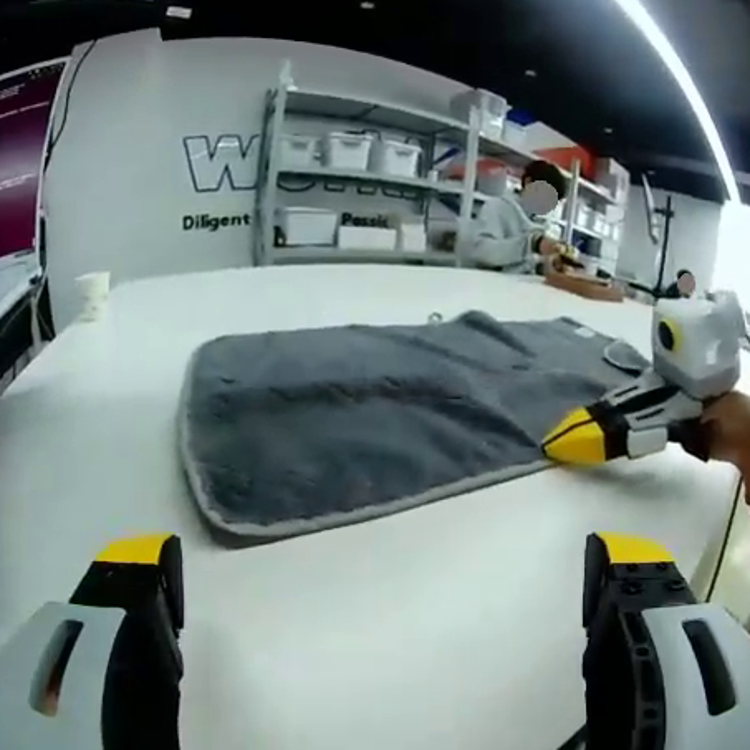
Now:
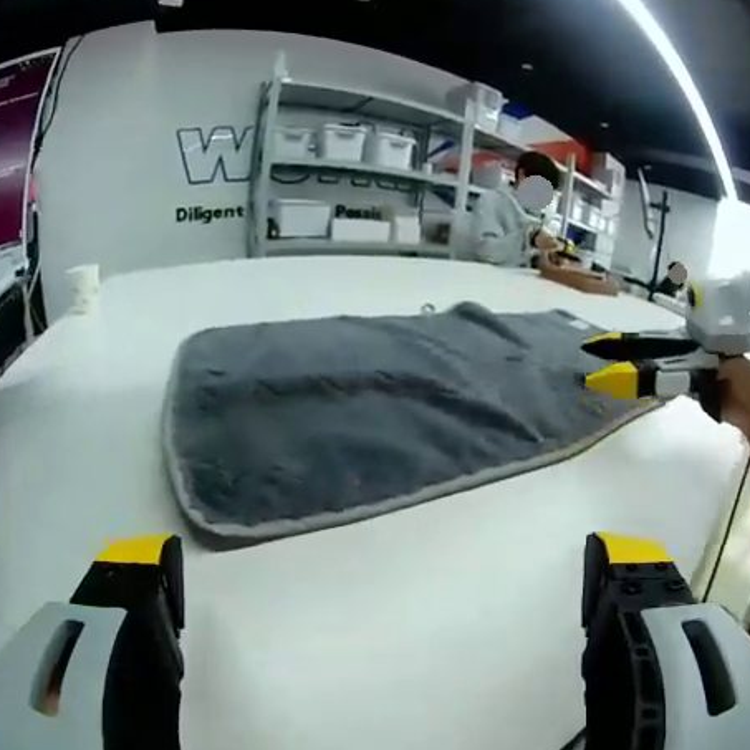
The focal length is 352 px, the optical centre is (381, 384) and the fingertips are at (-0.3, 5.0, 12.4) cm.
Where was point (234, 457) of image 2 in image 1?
[248, 461]
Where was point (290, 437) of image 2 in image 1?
[302, 442]
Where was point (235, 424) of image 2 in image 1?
[249, 430]
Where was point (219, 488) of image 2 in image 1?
[235, 490]
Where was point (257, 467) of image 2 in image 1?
[271, 471]
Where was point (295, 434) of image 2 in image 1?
[306, 439]
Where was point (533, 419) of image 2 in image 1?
[534, 425]
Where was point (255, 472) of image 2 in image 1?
[270, 475]
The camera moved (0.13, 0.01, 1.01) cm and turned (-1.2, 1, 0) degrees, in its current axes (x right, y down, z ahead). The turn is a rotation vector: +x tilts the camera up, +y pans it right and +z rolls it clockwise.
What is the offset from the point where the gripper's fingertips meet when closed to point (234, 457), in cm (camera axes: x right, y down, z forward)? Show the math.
Match in image 1: (248, 461)
Lens distortion: small
Without the rotation = (248, 461) rotated by (1.2, -1, 0) degrees = (242, 454)
Parallax in x = 242 − 234 = 8 px, too small to triangulate
Estimated depth ≈ 19.7 cm
Right of the camera ≈ -8.9 cm
Down from the camera ≈ 4.4 cm
From the fingertips = (right, down, depth) − fingertips = (-8.9, 4.4, 19.7) − (-0.3, 5.0, 12.4) = (-8.6, -0.6, 7.3) cm
Between the fingers? no
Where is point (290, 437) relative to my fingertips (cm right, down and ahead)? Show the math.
Match in image 1: (302, 442)
Lens distortion: small
Without the rotation = (302, 442) rotated by (1.2, -1, 0) degrees = (296, 435)
Parallax in x = 296 − 290 = 6 px, too small to triangulate
Estimated depth ≈ 22.3 cm
Right of the camera ≈ -5.9 cm
Down from the camera ≈ 3.5 cm
From the fingertips = (right, down, depth) − fingertips = (-5.9, 3.5, 22.3) − (-0.3, 5.0, 12.4) = (-5.6, -1.5, 9.9) cm
Between the fingers? no
